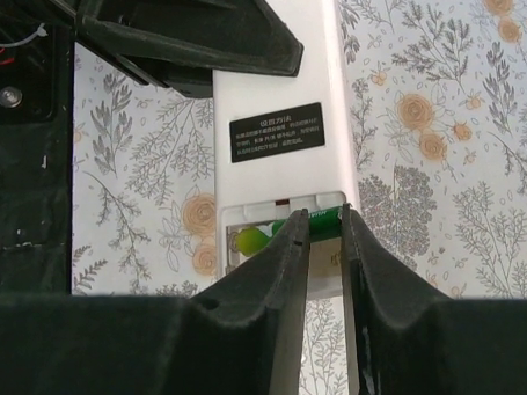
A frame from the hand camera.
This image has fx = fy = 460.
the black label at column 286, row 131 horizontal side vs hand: Left.
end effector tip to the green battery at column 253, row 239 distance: 3.0 centimetres.
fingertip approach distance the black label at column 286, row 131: 3.5 centimetres.
